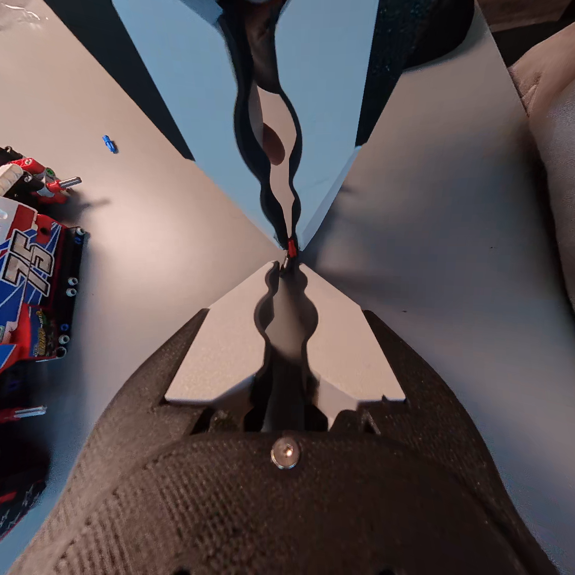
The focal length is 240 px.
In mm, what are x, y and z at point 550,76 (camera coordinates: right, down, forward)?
(166, -133, 152)

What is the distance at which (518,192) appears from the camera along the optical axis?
0.153 m

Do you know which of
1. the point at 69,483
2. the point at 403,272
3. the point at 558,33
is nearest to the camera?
the point at 69,483

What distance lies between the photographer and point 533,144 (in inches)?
6.33

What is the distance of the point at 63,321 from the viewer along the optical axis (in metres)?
0.159

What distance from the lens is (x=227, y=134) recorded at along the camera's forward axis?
0.081 m

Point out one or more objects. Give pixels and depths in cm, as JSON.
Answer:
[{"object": "loose blue pin", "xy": [110, 144], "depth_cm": 20.3}, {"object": "red bush", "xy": [291, 248], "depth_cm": 13.4}]

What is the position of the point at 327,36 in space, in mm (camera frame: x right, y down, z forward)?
(10, -63, 60)

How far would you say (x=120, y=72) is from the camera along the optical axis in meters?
0.069

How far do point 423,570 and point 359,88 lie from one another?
0.105 meters

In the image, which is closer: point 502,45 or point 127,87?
point 127,87

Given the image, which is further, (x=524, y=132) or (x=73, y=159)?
(x=73, y=159)

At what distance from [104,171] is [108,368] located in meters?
0.160

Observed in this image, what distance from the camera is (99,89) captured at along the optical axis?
23.2cm

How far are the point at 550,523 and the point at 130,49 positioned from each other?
23.5cm

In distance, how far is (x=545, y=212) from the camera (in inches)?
5.79

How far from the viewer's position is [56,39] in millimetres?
264

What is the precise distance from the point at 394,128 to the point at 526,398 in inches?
7.39
